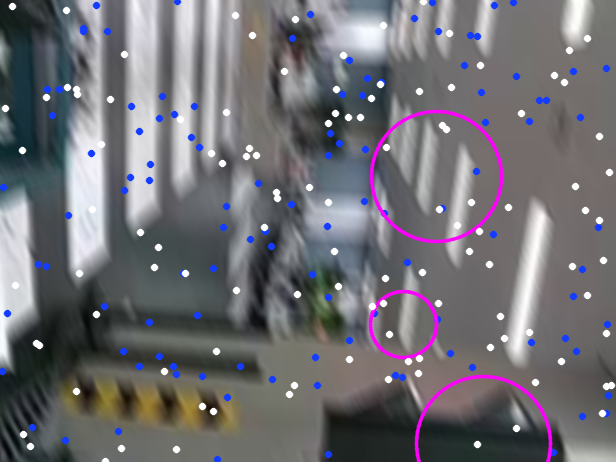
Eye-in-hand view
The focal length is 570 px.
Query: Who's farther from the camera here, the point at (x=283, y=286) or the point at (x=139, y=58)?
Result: point at (x=283, y=286)
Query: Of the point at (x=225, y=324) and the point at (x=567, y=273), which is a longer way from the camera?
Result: point at (x=567, y=273)
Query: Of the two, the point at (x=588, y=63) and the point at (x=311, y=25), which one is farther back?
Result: point at (x=311, y=25)
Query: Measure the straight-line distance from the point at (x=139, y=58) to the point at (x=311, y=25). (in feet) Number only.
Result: 23.6
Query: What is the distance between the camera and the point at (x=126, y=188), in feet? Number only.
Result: 10.2
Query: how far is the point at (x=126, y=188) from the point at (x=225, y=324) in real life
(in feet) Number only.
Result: 3.1
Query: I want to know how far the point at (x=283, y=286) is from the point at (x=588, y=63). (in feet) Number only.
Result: 23.8
